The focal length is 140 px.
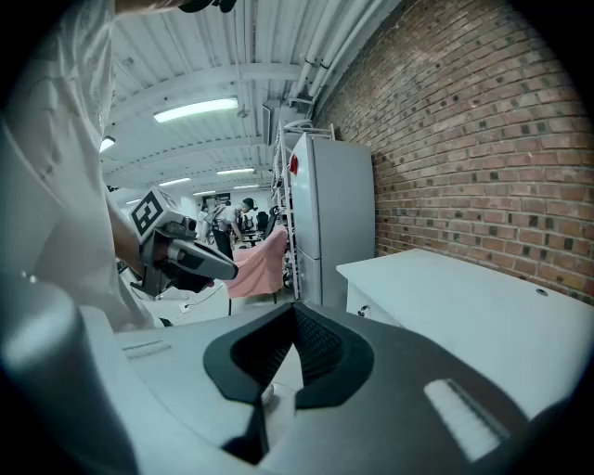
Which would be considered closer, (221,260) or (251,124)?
(221,260)

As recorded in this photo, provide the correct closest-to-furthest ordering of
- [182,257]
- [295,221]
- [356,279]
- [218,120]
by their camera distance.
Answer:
1. [182,257]
2. [356,279]
3. [295,221]
4. [218,120]

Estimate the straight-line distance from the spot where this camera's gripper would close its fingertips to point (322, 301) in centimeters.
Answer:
102.6

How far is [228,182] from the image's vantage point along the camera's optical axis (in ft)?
13.27

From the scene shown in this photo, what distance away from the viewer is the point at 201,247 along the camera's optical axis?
0.21m

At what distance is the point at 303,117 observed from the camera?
1934mm

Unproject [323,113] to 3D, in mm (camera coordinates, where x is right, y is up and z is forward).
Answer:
(330, 1732, 1606)

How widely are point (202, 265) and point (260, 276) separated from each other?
3.616ft

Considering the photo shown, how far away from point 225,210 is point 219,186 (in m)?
2.58

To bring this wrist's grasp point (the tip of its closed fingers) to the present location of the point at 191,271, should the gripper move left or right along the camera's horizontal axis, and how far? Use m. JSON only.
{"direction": "left", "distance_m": 0.149}

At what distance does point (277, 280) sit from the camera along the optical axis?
131.3 cm

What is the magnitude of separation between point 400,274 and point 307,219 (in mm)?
675

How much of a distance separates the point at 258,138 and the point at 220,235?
2.39m

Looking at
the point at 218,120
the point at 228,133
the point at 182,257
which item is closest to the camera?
the point at 182,257

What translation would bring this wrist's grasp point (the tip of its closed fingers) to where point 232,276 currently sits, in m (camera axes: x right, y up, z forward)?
(-0.098, -0.013, 0.092)

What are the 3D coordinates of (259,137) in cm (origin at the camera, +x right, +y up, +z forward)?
(-95.7, 226.8, 280.2)

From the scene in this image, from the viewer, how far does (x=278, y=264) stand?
1.31 meters

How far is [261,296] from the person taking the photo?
173.6 cm

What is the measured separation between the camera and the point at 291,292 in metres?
1.77

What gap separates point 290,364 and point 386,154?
1.73 metres

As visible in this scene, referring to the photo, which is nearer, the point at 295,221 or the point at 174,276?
the point at 174,276

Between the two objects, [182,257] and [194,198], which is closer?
[182,257]

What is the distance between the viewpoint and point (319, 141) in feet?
2.80

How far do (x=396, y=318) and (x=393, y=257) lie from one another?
0.45 m

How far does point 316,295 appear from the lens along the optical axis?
38.87 inches

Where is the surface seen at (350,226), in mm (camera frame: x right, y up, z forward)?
(370, 58, 993)

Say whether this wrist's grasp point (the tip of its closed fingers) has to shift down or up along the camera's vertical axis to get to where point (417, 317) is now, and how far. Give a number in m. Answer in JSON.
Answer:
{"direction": "down", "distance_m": 0.161}
